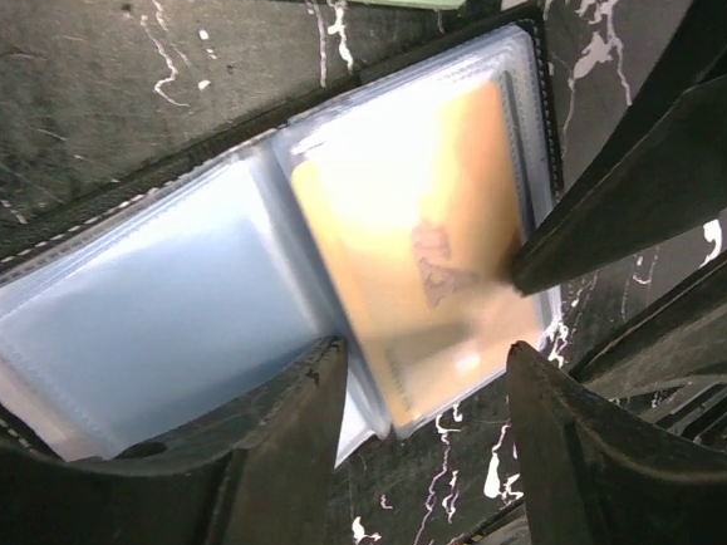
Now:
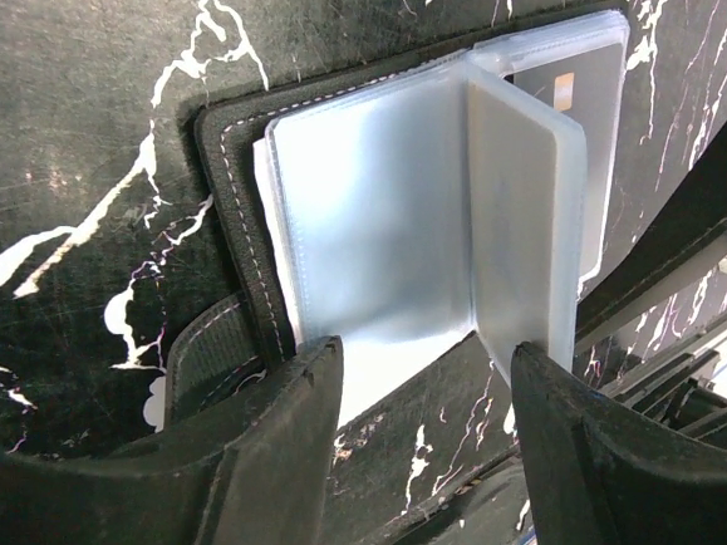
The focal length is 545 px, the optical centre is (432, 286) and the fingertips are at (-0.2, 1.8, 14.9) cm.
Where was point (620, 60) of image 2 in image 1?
[518, 88]
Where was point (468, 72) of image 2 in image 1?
[279, 156]
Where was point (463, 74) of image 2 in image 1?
[275, 159]
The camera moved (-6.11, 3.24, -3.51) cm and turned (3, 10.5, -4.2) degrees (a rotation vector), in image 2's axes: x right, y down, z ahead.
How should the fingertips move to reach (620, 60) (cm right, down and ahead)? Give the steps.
In image 1: (518, 88)
Lens distortion: small
With the camera's turn undone = (518, 88) rotated by (-3, -10.5, 4.2) degrees = (430, 125)
Parallax in x = 430 - 620 = -190 px
Pixels from centre = 430 - 432 = -2 px
Depth = (focal length × move right - pixels from centre × move ahead) / parallax = (545 × (-6.11) - (-2) × (-3.51)) / (-190) = (-3329.95 - 7.02) / (-190) = -3336.97 / (-190) = 17.6 cm
Right of the camera ≈ 6.2 cm
Down from the camera ≈ -7.4 cm
From the fingertips = (right, down, depth) - fingertips = (6.2, -7.4, 17.6) - (-0.2, 1.8, 14.9) = (6.4, -9.2, 2.7) cm
Would the fingertips close on that exact spot? no
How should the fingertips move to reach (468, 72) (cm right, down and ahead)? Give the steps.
In image 1: (279, 156)
Lens distortion: small
With the camera's turn undone = (279, 156) rotated by (-3, -10.5, 4.2) degrees = (177, 163)
Parallax in x = 177 - 468 = -291 px
Pixels from centre = 177 - 432 = -255 px
Depth = (focal length × move right - pixels from centre × move ahead) / parallax = (545 × (-6.11) - (-255) × (-3.51)) / (-291) = (-3329.95 - 895.05) / (-291) = -4225 / (-291) = 14.5 cm
Right of the camera = (x - centre x) × depth / focal length = (468 - 432) × 14.5 / 545 = 1.0 cm
Down from the camera = (y - centre y) × depth / focal length = (72 - 286) × 14.5 / 545 = -5.7 cm
From the fingertips = (right, down, depth) - fingertips = (1.0, -5.7, 14.5) - (-0.2, 1.8, 14.9) = (1.2, -7.5, -0.4) cm
Would the fingertips close on that exact spot? no
